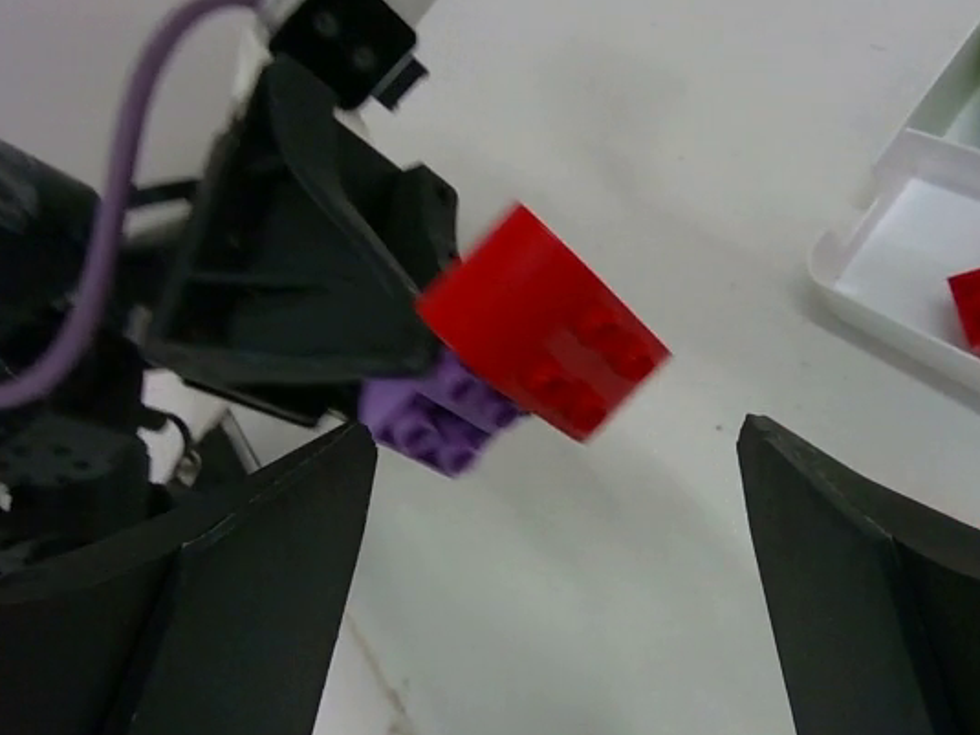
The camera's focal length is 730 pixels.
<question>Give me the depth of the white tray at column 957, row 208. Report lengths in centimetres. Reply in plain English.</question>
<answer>The white tray at column 957, row 208 sits about 31.7 cm away.</answer>
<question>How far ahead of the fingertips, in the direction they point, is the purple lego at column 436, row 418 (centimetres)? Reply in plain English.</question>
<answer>Close to 1.9 cm.</answer>
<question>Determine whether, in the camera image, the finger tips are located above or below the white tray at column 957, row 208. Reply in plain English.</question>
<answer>The finger tips appear below the white tray at column 957, row 208 in the camera image.</answer>
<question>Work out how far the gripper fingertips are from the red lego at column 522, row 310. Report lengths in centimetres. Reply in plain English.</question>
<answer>The fingertips are 2.7 cm from the red lego at column 522, row 310.</answer>
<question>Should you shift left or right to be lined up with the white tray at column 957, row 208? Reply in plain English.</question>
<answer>Right, as far as I can tell.</answer>
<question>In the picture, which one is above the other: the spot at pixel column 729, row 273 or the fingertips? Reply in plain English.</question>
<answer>In the picture, the spot at pixel column 729, row 273 is above the fingertips.</answer>
